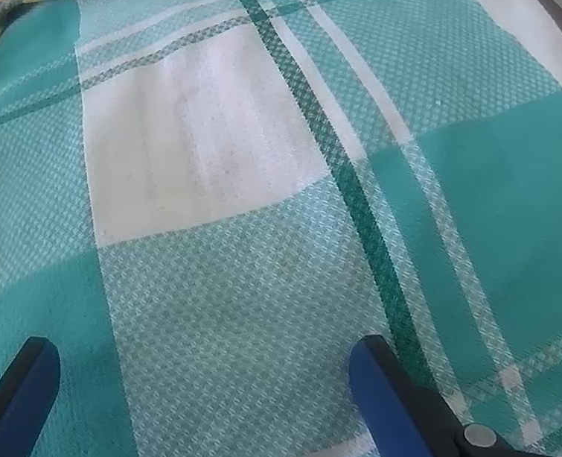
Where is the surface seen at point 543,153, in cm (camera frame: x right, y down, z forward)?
(8.6, -2.3, 13.0)

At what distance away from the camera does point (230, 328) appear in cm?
11.6

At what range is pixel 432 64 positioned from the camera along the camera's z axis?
0.492 feet

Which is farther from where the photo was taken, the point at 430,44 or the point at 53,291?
the point at 430,44

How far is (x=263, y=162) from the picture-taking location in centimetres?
13.7

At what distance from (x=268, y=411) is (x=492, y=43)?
15.3 cm

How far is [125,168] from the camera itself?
0.468 ft

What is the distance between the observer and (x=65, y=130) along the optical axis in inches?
6.14

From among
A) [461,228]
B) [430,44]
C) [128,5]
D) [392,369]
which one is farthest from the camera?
[128,5]

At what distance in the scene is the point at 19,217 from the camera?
0.139 m

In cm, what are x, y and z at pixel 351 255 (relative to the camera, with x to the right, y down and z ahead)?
(1.9, 0.7, 12.0)

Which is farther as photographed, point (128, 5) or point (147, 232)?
point (128, 5)

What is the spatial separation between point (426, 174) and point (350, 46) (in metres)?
0.060

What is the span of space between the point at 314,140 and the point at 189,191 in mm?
41

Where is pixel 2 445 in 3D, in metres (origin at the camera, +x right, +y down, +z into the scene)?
(-0.050, 0.041, 0.067)

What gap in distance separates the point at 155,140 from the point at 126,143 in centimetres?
1.1

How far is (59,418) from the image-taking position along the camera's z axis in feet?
0.351

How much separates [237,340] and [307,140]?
0.063 metres

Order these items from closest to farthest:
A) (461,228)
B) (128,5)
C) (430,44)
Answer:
(461,228)
(430,44)
(128,5)

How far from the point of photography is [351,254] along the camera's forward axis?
12.0 cm

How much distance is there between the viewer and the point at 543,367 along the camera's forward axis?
0.101 metres

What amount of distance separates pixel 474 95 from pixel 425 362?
3.56 inches

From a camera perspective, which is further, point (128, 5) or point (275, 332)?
point (128, 5)
